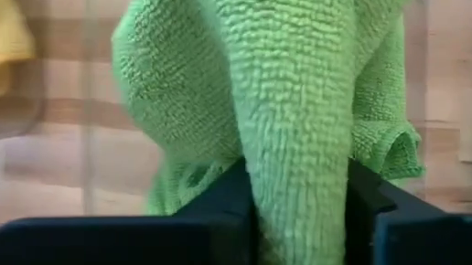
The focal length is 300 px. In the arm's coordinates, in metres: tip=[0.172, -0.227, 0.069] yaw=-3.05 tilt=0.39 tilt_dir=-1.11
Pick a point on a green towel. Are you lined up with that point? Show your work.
Green towel: pixel (278, 58)
Going straight down, the gripper lands at: (293, 155)
Error right in the picture ~ -0.001 m
Error up in the picture ~ 0.028 m
Picture right, in the arm's axes = (cos(yaw), sin(yaw)) = (cos(-3.05), sin(-3.05)) = (-0.996, -0.091)
Picture up, in the arm's axes = (-sin(yaw), cos(yaw)) = (0.091, -0.996)
Move = error right * picture right + error up * picture up = -0.001 * (-0.996, -0.091) + 0.028 * (0.091, -0.996) = (0.004, -0.028) m
Goal = tip + move = (0.172, -0.227) + (0.004, -0.028) = (0.176, -0.255) m
Distance to move = sqrt(0.004**2 + (-0.028)**2) = 0.028 m
Lined up (within 0.02 m)? 0.028 >= 0.02, so no
